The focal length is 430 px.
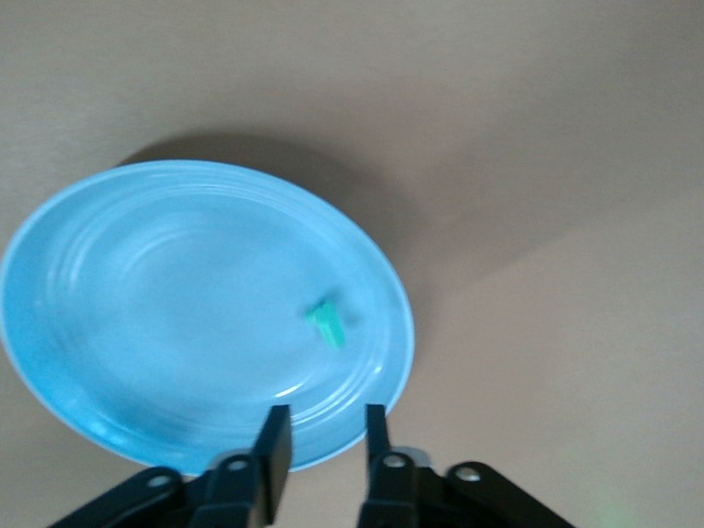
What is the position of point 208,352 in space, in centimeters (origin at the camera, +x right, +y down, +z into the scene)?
(-8.2, 4.7, 23.7)

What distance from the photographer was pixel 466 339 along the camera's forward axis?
24.9cm

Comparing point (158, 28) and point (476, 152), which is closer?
point (158, 28)

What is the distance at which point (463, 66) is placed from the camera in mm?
176

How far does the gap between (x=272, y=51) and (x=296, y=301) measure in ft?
0.385

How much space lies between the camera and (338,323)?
227 millimetres

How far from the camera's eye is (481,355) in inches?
10.06

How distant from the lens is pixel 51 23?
16.1cm

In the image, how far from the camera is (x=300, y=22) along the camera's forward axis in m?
0.165

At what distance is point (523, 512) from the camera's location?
9.4 centimetres

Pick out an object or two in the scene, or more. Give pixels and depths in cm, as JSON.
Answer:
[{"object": "blue plate", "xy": [132, 330], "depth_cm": 22.6}, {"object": "teal letter", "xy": [327, 320], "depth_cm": 22.4}]

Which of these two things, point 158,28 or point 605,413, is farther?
point 605,413

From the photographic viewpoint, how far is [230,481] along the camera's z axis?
109mm

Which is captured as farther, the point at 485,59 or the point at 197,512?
the point at 485,59

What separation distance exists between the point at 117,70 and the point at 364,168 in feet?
0.357

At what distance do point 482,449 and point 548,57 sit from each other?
24.9 centimetres

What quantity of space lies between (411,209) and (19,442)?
11.34 inches

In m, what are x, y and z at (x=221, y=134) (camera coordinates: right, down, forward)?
(-0.058, -0.058, 0.184)
